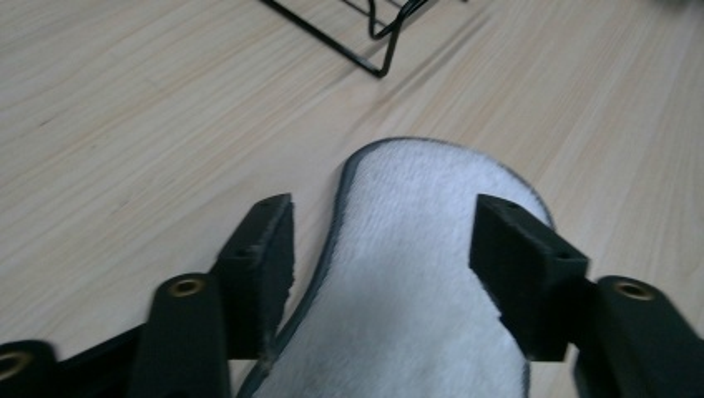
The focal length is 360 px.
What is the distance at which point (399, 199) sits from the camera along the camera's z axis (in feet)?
0.552

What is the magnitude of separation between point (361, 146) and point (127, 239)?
110mm

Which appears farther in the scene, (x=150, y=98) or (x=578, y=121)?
(x=578, y=121)

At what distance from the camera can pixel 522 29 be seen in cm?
24.5

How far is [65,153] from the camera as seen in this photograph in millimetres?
157

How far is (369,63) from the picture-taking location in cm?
20.3

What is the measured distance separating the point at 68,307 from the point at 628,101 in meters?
0.309

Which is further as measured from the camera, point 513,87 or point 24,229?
point 513,87

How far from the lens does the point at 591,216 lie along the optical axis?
180mm

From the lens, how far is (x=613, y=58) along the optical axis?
0.800 ft

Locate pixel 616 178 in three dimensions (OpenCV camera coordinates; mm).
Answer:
(144, -11, 194)

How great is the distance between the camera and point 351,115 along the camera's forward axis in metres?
0.188

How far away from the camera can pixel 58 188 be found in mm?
149

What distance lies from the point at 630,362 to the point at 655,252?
0.541 feet

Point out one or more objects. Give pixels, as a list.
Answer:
- rack (377,42)

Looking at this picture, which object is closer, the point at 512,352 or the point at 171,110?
the point at 512,352

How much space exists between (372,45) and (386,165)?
85mm

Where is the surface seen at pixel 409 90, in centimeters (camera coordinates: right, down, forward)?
(3.2, -6.1, 20.3)
